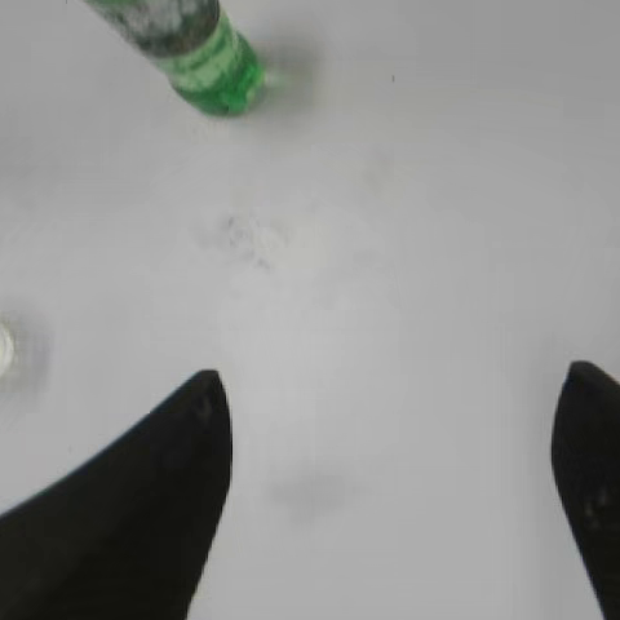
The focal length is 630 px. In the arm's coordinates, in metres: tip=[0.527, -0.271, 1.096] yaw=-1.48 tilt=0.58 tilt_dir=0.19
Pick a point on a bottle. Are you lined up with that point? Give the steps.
Bottle: at (186, 38)
Where the gripper would land: (417, 390)
Error right in the picture ~ -0.125 m
Error up in the picture ~ 0.199 m
Picture right, in the arm's axes = (cos(yaw), sin(yaw)) = (cos(-1.48), sin(-1.48)) = (0.091, -0.996)
Picture up, in the arm's axes = (-sin(yaw), cos(yaw)) = (0.996, 0.091)
Move = error right * picture right + error up * picture up = -0.125 * (0.091, -0.996) + 0.199 * (0.996, 0.091) = (0.187, 0.143) m
New position = tip + move = (0.527, -0.271) + (0.187, 0.143) = (0.714, -0.128) m
Distance to move = sqrt(0.187**2 + 0.143**2) = 0.235 m
Lined up (within 0.02 m)? 0.235 >= 0.02, so no
